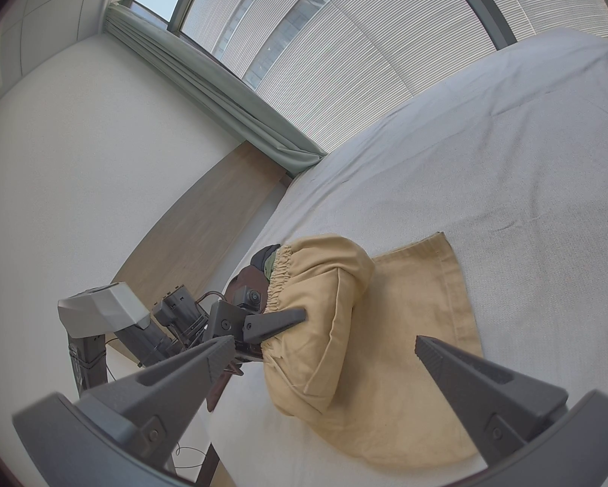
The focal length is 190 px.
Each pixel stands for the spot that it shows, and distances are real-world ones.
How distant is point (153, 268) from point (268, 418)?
0.884 meters

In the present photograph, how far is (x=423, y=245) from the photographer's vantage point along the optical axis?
0.747ft

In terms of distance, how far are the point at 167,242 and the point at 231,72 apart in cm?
114.5

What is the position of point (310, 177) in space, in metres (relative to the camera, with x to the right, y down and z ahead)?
(0.035, -0.378, 1.083)

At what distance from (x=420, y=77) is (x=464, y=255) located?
114.6cm

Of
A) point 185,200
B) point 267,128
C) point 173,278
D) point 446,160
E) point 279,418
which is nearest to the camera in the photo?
point 279,418

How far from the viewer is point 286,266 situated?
0.207 m

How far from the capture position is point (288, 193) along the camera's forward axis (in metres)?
1.222

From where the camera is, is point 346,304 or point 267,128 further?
point 267,128

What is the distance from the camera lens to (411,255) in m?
0.238

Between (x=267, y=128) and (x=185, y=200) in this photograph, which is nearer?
(x=185, y=200)

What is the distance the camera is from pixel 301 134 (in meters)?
1.193

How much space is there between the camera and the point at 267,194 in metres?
1.324

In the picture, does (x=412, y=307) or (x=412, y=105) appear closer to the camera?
(x=412, y=307)

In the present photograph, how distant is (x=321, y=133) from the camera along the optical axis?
3.933 ft

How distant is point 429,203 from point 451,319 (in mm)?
200

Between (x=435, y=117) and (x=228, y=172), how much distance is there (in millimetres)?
1156

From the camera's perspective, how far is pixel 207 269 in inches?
38.05

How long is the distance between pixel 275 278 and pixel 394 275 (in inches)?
6.28

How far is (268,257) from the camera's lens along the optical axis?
62.6 cm

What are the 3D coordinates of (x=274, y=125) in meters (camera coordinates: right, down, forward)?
(-0.208, -0.772, 1.167)

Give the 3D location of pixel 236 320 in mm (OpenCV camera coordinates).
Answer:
(-72, 81, 196)

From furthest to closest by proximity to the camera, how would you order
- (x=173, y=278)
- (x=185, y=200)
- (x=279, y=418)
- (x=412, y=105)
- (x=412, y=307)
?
(x=185, y=200), (x=173, y=278), (x=412, y=105), (x=279, y=418), (x=412, y=307)
